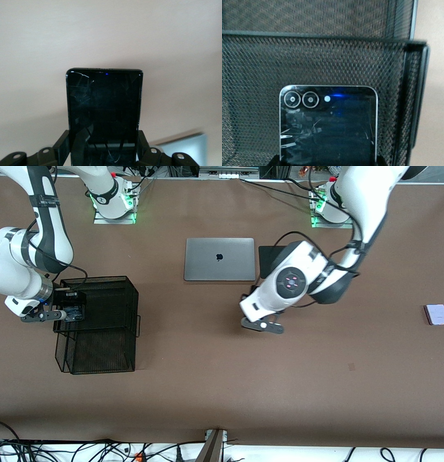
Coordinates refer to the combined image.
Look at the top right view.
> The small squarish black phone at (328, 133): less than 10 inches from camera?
yes
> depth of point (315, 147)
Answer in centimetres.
14.3 centimetres
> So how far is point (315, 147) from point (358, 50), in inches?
6.6 inches
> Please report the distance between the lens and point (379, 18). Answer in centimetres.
25.8 centimetres
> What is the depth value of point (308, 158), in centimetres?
14.3 centimetres
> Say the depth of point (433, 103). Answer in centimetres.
27.4 centimetres
